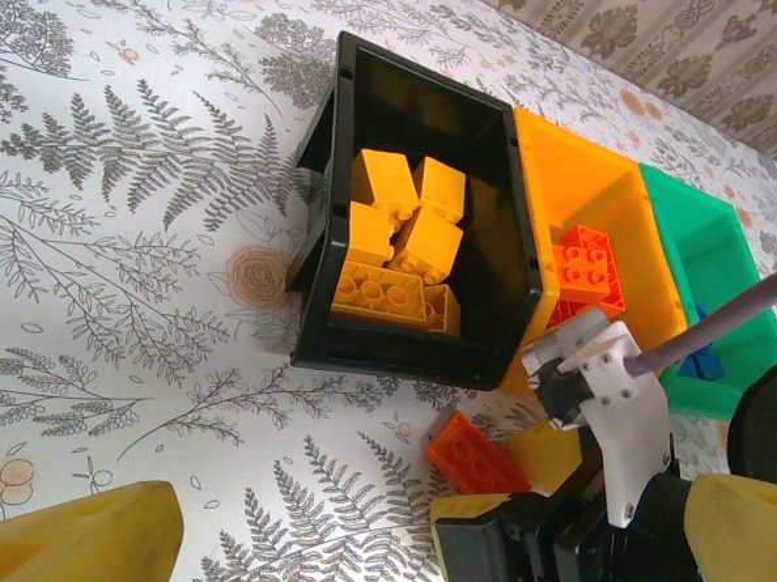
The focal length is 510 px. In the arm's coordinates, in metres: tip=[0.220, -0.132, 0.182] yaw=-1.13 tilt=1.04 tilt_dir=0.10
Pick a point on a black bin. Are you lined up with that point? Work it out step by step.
Black bin: pixel (385, 103)
Going straight down, the gripper lands at: (239, 553)
Error right in the image ≈ 0.035 m
Error up in the image ≈ 0.252 m
Image right, in the arm's axes = (cos(yaw), sin(yaw)) = (cos(-1.13), sin(-1.13)) = (0.427, -0.904)
Image up, in the arm's axes = (-sin(yaw), cos(yaw)) = (0.904, 0.427)
Move = error right × image right + error up × image up = 0.035 × (0.427, -0.904) + 0.252 × (0.904, 0.427) = (0.243, 0.076) m
Goal = tip + move = (0.220, -0.132) + (0.243, 0.076) = (0.463, -0.056) m
Length of the move = √(0.243² + 0.076²) = 0.255 m
Lined up (within 0.02 m)? 0.255 ≥ 0.02, so no
